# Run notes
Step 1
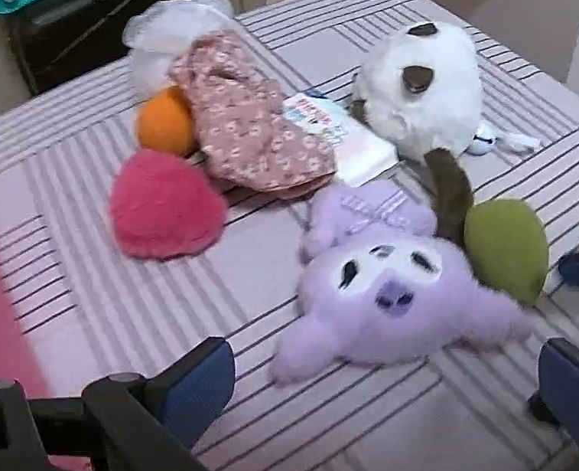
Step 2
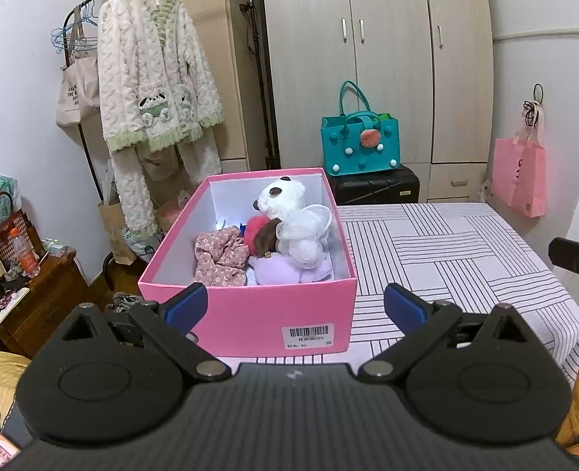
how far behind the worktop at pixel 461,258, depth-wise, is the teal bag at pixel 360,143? 0.580 m
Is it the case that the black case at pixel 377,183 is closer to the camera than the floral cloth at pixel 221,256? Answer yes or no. no
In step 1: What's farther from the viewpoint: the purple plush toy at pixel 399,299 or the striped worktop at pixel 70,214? the striped worktop
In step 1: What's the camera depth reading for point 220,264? 0.294 m
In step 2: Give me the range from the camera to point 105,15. 0.557 m
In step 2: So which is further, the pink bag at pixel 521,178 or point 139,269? point 139,269
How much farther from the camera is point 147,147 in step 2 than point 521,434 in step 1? 0.626 m
